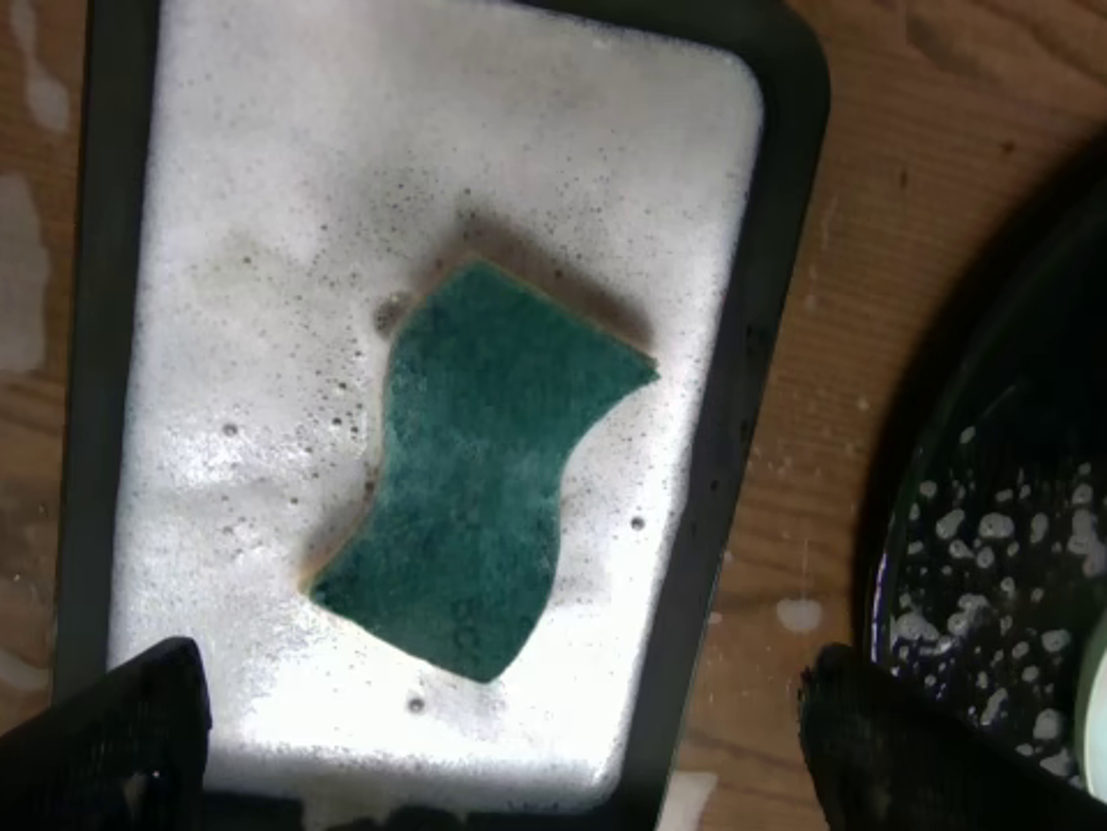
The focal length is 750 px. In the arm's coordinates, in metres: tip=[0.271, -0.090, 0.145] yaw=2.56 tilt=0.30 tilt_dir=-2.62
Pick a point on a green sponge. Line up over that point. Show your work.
Green sponge: at (480, 462)
Spot straight below the gripper: (442, 447)
Gap right in the image ~ 0.011 m
Gap up in the image ~ -0.005 m
Image right, in the arm's axes = (cos(yaw), sin(yaw)) = (cos(2.56), sin(2.56)) = (-0.836, 0.549)
Image up, in the arm's axes = (-sin(yaw), cos(yaw)) = (-0.549, -0.836)
Move = gap right * image right + gap up * image up = 0.011 * (-0.836, 0.549) + (-0.005) * (-0.549, -0.836) = (-0.006, 0.010) m
Goal = tip + move = (0.271, -0.090) + (-0.006, 0.010) = (0.265, -0.080) m
Distance to move = sqrt((-0.006)**2 + 0.010**2) = 0.012 m
Already lined up (within 0.02 m)? 0.012 < 0.02, so yes
